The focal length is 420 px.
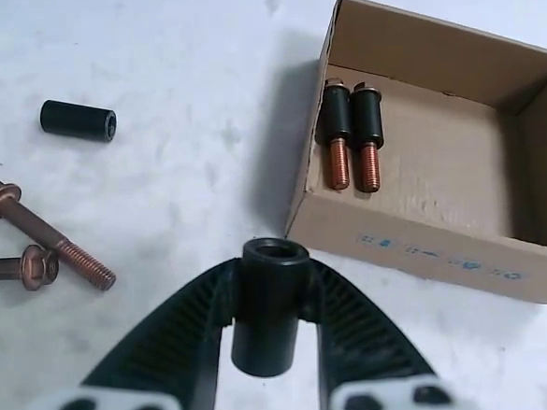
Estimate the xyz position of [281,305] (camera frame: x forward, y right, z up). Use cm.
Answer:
(11.9, 0.2, -2.9)

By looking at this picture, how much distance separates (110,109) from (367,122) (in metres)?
0.148

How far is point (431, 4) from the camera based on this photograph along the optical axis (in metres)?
0.342

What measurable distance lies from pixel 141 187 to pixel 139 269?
4.6cm

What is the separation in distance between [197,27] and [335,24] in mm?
95

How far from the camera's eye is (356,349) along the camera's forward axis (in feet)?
0.299

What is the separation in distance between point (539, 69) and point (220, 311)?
0.262 m

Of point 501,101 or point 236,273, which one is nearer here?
point 236,273

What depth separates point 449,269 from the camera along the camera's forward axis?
211 mm

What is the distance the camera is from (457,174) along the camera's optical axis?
10.11 inches

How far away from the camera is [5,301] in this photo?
0.625ft

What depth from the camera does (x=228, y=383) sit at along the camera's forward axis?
0.606 feet

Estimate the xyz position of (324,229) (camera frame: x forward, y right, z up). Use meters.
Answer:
(0.201, 0.025, -0.012)

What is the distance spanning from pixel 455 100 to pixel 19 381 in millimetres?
293

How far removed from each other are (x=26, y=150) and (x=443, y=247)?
217mm

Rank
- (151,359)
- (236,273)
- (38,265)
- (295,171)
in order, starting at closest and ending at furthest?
(151,359) < (236,273) < (38,265) < (295,171)

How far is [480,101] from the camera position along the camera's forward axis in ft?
0.944

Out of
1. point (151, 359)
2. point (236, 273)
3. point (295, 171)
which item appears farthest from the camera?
point (295, 171)

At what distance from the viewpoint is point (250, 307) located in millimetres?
121

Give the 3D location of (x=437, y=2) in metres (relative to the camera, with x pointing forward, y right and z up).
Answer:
(0.344, 0.135, 0.167)

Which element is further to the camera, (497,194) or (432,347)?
(497,194)

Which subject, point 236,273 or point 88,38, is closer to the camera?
point 236,273

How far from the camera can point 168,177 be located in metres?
0.230
